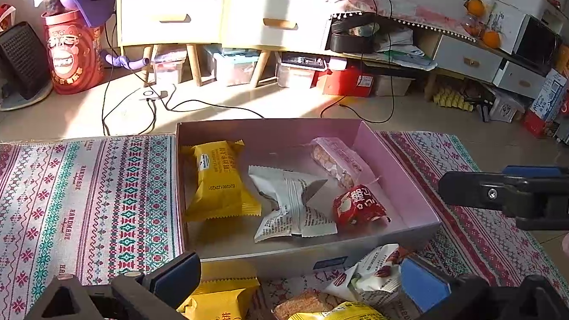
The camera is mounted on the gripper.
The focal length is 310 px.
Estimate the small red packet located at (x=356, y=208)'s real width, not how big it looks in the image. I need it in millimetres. 48
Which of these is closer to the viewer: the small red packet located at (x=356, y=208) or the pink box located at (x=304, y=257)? pink box
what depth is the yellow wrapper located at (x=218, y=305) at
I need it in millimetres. 205
